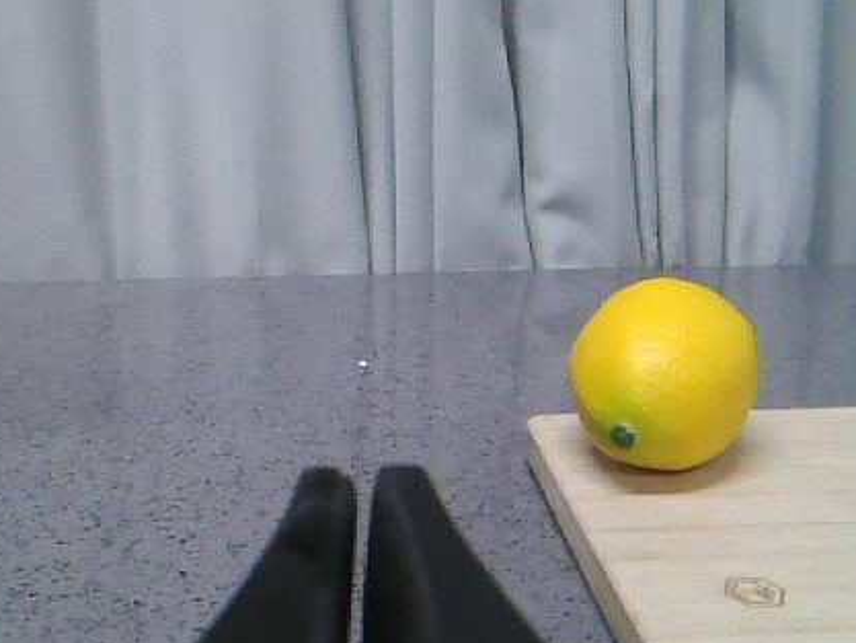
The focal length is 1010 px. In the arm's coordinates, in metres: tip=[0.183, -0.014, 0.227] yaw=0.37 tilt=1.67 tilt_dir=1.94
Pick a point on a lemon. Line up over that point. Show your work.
Lemon: at (666, 372)
Going straight down, the gripper lands: below the picture
Error right in the picture ≈ 0.109 m
Error up in the picture ≈ 0.221 m
Picture right, in the arm's axes = (cos(yaw), sin(yaw)) = (cos(0.37), sin(0.37)) = (0.932, 0.362)
Picture up, in the arm's axes = (-sin(yaw), cos(yaw)) = (-0.362, 0.932)
Move = error right × picture right + error up × picture up = 0.109 × (0.932, 0.362) + 0.221 × (-0.362, 0.932) = (0.022, 0.245) m
Target = tip + move = (0.183, -0.014) + (0.022, 0.245) = (0.205, 0.231) m
Distance to move = √(0.022² + 0.245²) = 0.246 m
Already lined up (within 0.02 m)? 0.246 ≥ 0.02, so no
